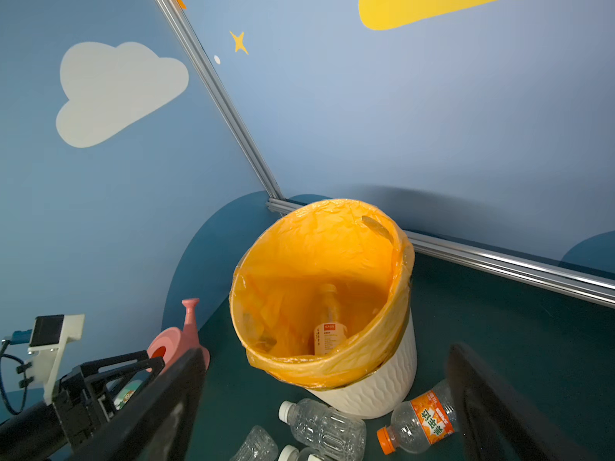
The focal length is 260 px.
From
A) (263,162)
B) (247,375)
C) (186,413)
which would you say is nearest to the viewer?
(186,413)

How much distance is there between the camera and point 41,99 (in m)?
0.489

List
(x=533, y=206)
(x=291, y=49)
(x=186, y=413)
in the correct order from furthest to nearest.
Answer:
(x=291, y=49) > (x=533, y=206) > (x=186, y=413)

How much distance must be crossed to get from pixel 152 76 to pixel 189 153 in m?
0.179

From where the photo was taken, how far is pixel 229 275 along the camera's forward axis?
0.857 meters

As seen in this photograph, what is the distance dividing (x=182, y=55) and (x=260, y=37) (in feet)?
0.839

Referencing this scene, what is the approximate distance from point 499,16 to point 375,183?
1.170ft

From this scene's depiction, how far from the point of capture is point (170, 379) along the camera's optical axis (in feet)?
0.277

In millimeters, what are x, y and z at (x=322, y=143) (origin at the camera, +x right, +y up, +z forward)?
(37, 199, 615)

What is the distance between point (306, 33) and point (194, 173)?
45.3 cm

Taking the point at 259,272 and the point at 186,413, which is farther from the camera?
the point at 259,272

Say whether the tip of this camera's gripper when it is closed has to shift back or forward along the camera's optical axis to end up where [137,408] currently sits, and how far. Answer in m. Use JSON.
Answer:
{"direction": "back", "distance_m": 0.025}

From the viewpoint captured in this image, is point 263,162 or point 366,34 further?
point 263,162

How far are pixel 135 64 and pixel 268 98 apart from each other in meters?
0.296

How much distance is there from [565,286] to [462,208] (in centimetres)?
19.7

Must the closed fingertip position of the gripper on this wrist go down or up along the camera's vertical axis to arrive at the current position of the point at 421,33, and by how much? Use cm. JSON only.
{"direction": "up", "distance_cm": 29.7}

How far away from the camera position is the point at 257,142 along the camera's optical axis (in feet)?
2.552

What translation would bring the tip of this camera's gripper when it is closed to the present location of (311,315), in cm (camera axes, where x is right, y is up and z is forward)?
(0.8, -11.6, 43.9)

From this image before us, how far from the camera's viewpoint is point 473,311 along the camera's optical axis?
53.0 cm

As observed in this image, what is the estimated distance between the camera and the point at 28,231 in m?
0.527

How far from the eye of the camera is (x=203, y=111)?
2.265ft

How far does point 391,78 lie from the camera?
40.4 centimetres

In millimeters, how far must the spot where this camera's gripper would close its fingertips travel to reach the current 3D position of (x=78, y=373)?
364

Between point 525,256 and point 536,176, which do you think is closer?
point 536,176

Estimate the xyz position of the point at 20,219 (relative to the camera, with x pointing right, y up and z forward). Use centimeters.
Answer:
(-54.6, 2.1, 51.5)

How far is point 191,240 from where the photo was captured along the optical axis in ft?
2.467

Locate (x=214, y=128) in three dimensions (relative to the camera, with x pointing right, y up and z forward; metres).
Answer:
(-0.260, 0.270, 0.722)
